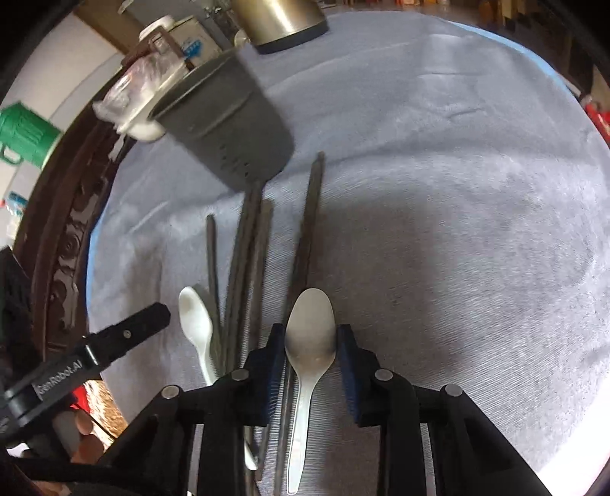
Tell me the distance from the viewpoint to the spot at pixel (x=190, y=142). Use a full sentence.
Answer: From the lens, the spot at pixel (x=190, y=142) is about 0.117 meters away.
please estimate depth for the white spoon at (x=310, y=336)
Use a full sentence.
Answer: Relative to the camera, the white spoon at (x=310, y=336) sits at a depth of 0.115 meters.
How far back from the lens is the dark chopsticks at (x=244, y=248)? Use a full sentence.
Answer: Relative to the camera, the dark chopsticks at (x=244, y=248) sit at a depth of 0.157 meters.
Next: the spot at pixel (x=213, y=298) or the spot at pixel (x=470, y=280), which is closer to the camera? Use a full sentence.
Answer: Measured from the camera, the closer of the spot at pixel (x=213, y=298) and the spot at pixel (x=470, y=280) is the spot at pixel (x=470, y=280).
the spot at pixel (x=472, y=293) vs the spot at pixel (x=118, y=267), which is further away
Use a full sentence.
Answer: From the camera's viewpoint, the farther of the spot at pixel (x=472, y=293) and the spot at pixel (x=118, y=267) is the spot at pixel (x=118, y=267).
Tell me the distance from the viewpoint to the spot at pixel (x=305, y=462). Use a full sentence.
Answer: The scene depth at the spot at pixel (x=305, y=462) is 0.108 meters.
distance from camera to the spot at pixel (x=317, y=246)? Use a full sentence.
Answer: The depth of the spot at pixel (x=317, y=246) is 0.143 meters.
